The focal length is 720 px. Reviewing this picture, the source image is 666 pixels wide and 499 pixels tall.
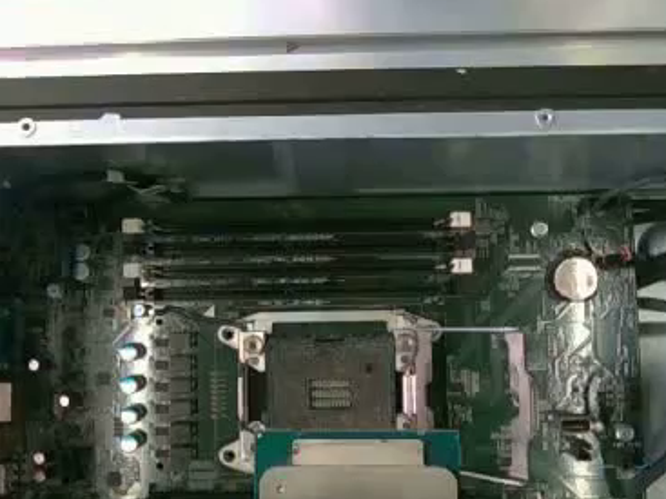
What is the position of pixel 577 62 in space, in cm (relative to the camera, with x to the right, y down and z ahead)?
(12.2, -9.3, 36.2)

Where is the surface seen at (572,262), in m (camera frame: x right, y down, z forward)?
(0.110, 0.006, 0.334)

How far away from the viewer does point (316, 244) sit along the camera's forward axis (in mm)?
336

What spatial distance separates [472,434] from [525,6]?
0.706 ft

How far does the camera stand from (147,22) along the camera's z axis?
0.369m

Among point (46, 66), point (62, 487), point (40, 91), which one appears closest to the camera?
point (40, 91)

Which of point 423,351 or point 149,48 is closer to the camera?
point 423,351

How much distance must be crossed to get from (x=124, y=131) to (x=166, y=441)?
184 mm

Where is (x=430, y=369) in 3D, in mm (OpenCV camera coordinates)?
(44, 54, 328)

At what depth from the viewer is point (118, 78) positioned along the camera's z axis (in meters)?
0.191

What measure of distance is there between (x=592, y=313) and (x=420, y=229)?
0.290ft

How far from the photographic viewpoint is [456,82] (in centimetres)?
19.2

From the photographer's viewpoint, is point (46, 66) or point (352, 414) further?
point (46, 66)

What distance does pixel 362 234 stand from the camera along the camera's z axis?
336 mm

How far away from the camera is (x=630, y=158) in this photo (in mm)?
257

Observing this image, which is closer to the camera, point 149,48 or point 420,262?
point 420,262

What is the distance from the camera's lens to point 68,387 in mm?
330

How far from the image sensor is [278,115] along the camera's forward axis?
0.627 feet

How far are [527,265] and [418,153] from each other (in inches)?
4.37

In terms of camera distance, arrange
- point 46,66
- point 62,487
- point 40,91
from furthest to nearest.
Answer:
point 46,66
point 62,487
point 40,91

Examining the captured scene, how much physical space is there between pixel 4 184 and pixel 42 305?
7.1 cm

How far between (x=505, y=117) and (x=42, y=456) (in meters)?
0.251

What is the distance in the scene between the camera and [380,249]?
335 millimetres
